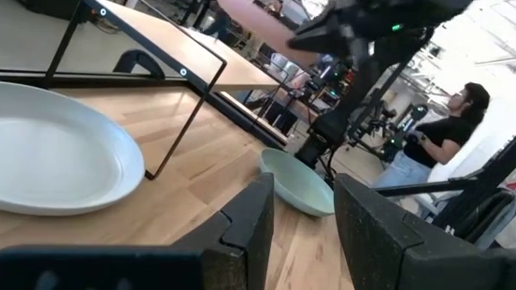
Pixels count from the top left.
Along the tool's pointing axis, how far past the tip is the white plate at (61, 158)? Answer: 8.0 in
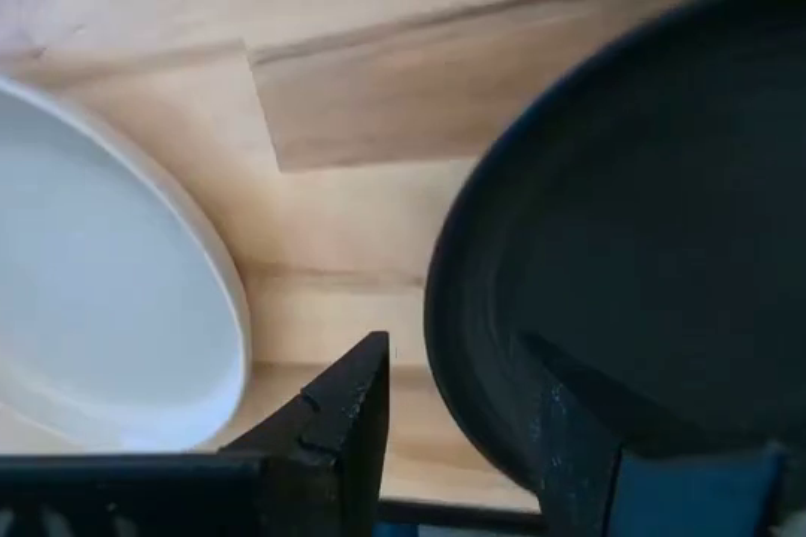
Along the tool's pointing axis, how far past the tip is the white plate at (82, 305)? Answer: 4.3 in
